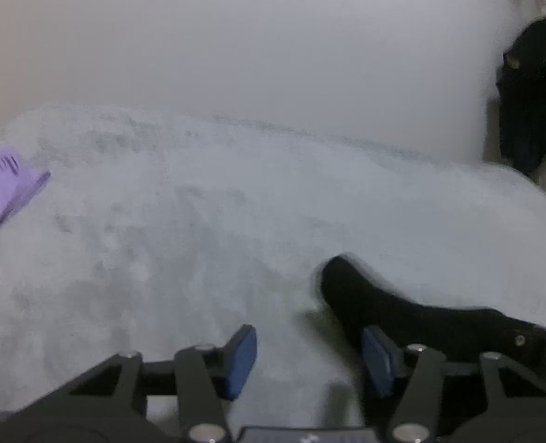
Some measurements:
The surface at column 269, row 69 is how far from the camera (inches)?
53.3 inches
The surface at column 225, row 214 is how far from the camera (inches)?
15.2 inches
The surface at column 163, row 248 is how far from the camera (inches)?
11.8 inches
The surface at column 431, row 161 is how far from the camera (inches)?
38.7 inches
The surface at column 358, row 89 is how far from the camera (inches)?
59.5 inches
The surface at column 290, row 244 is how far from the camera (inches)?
13.8 inches
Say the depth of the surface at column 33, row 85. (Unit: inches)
42.2 inches
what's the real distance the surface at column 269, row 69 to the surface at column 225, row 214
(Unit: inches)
45.4 inches
